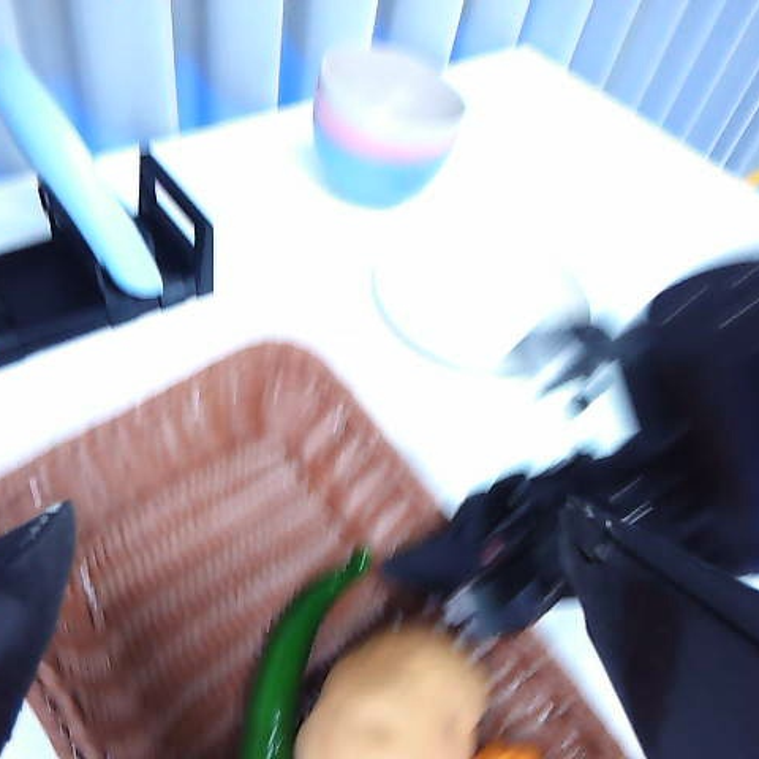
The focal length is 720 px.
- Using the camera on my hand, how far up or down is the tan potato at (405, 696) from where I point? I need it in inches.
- down by 7.0 inches
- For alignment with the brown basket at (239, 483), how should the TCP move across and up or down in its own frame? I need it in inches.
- left by 2.2 inches, then down by 6.8 inches
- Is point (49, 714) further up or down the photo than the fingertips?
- down
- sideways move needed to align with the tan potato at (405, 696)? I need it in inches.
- right by 1.5 inches
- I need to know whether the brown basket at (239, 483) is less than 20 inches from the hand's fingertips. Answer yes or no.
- yes
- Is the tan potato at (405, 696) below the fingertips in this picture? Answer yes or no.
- yes
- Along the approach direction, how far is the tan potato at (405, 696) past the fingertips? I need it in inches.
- 5.6 inches
